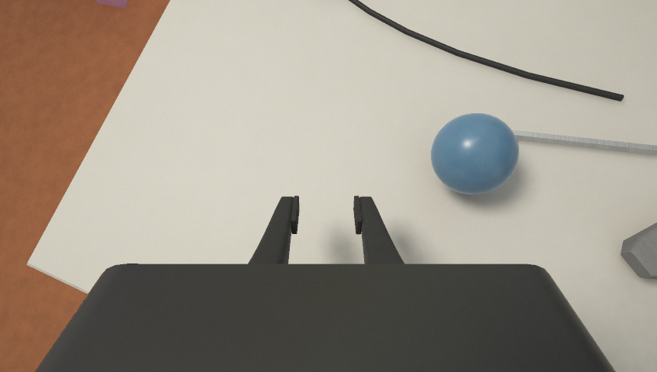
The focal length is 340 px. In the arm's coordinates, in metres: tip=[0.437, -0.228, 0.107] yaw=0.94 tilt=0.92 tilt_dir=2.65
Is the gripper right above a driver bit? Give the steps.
Driver bit: pixel (587, 142)
Where the gripper would land if lowered straight down: (337, 217)
Error right in the image ~ 0.130 m
Error up in the image ~ 0.034 m
Image right, in the arm's axes = (cos(yaw), sin(yaw)) = (cos(0.94), sin(0.94)) = (0.590, 0.808)
Image up, in the arm's axes = (-sin(yaw), cos(yaw)) = (-0.808, 0.590)
Move = error right * image right + error up * image up = 0.130 * (0.590, 0.808) + 0.034 * (-0.808, 0.590) = (0.049, 0.125) m
Target = tip + move = (0.437, -0.228) + (0.049, 0.125) = (0.486, -0.103) m
Length of the move = sqrt(0.049**2 + 0.125**2) = 0.134 m
Lined up (within 0.02 m)? 0.134 >= 0.02, so no
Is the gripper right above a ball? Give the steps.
Ball: pixel (474, 154)
Where the gripper would land if lowered straight down: (337, 217)
Error right in the image ~ 0.066 m
Error up in the image ~ 0.018 m
Image right, in the arm's axes = (cos(yaw), sin(yaw)) = (cos(0.94), sin(0.94)) = (0.590, 0.808)
Image up, in the arm's axes = (-sin(yaw), cos(yaw)) = (-0.808, 0.590)
Move = error right * image right + error up * image up = 0.066 * (0.590, 0.808) + 0.018 * (-0.808, 0.590) = (0.024, 0.064) m
Target = tip + move = (0.437, -0.228) + (0.024, 0.064) = (0.461, -0.164) m
Length of the move = sqrt(0.024**2 + 0.064**2) = 0.068 m
Lined up (within 0.02 m)? 0.068 >= 0.02, so no
